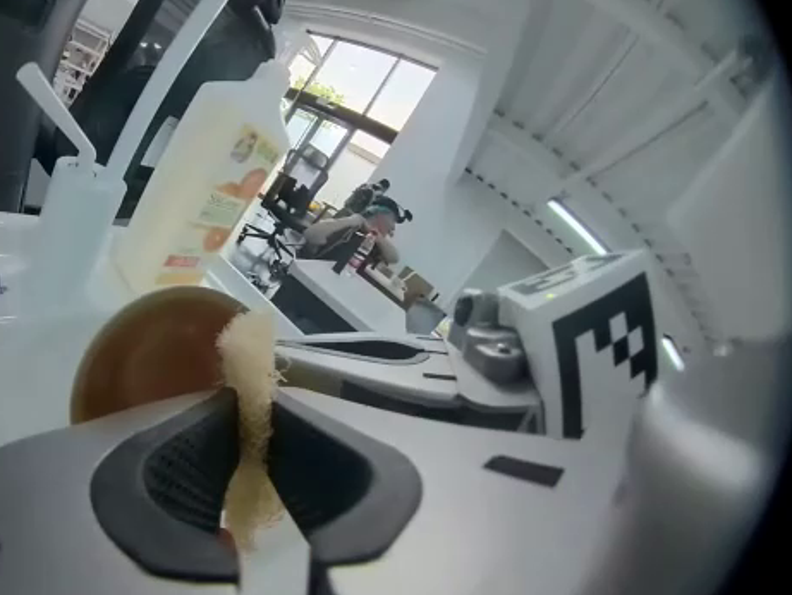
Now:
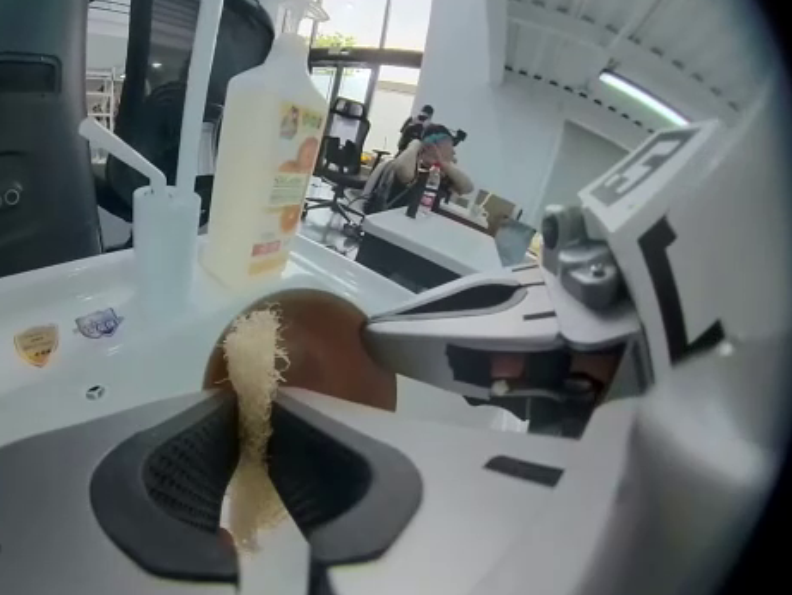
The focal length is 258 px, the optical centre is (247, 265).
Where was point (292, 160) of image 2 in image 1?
[235, 184]
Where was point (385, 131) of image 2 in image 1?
[339, 188]
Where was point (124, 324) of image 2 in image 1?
[5, 295]
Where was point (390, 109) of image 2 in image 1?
[351, 170]
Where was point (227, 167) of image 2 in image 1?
[169, 167]
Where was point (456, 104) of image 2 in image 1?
[411, 184]
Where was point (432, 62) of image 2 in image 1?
[402, 143]
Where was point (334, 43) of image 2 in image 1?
[324, 95]
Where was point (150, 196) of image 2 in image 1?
[73, 169]
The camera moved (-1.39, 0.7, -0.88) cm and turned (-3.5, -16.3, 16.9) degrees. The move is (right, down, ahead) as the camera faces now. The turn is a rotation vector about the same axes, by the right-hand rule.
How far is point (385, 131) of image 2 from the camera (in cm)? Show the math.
Same point in image 1: (339, 188)
Lens distortion: too large to triangulate
Depth ≈ 406.6 cm
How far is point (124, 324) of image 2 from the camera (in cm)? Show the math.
Same point in image 1: (5, 295)
Lens distortion: too large to triangulate
Depth ≈ 22.0 cm
